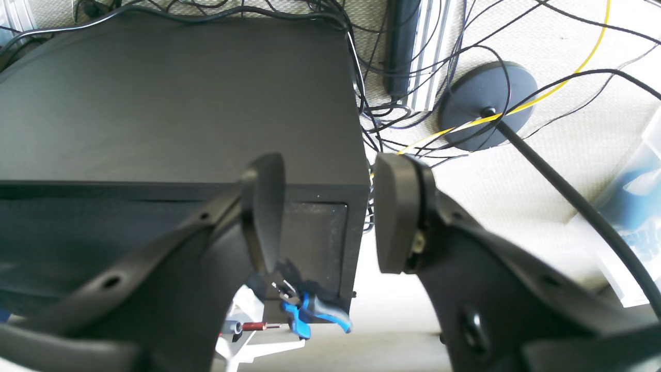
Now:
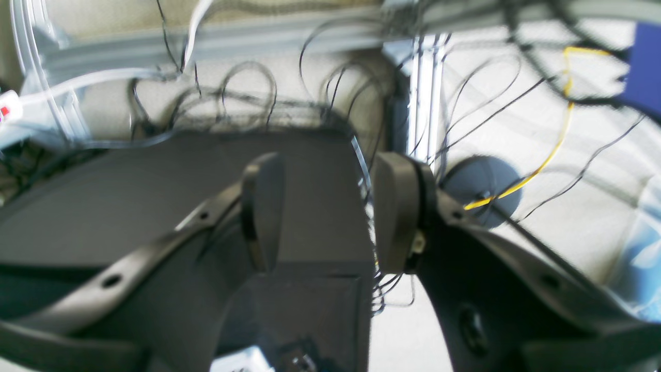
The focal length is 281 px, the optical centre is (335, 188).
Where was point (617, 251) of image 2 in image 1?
[613, 174]
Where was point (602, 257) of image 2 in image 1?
[596, 179]
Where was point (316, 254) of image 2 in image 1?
[296, 175]
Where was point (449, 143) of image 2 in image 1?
[463, 46]
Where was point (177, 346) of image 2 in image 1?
on the gripper
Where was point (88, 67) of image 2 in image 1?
out of view
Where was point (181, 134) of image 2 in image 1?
[132, 13]
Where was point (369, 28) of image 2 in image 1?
out of view
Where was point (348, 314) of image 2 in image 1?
[334, 241]
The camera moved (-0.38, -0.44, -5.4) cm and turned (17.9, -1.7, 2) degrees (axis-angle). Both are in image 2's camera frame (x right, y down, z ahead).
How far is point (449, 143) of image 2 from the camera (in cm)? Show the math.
Match in image 1: (463, 46)
Lens distortion: small
Corrected for the turn = (463, 46) rotated by (-17.9, 1.7, -2) degrees = (457, 139)
Shift in x = 457 − 449 = 8 px, too small to triangulate
Depth ≈ 68.2 cm
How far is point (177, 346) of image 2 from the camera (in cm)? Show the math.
Match in image 1: it moves with the camera, so can't triangulate
Depth ≈ 6.7 cm
